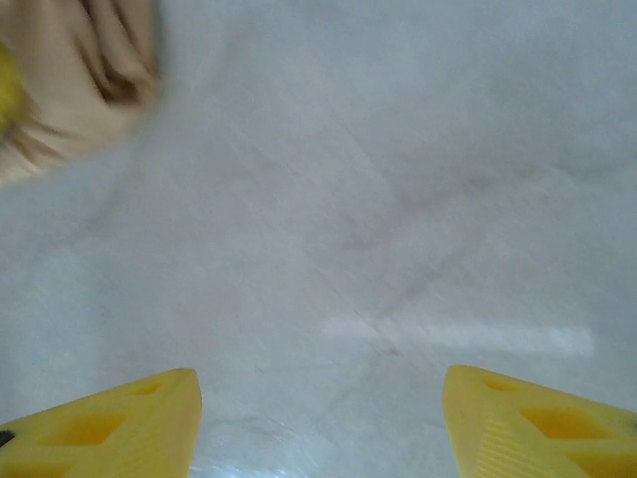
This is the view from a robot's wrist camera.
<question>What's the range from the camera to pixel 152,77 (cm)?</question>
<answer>20.8 centimetres</answer>
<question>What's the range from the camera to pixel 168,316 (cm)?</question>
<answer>27.8 centimetres</answer>
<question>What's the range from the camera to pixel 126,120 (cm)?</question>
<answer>22.7 centimetres</answer>
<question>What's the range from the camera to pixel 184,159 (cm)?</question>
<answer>22.1 centimetres</answer>
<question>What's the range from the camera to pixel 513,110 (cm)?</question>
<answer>14.3 centimetres</answer>
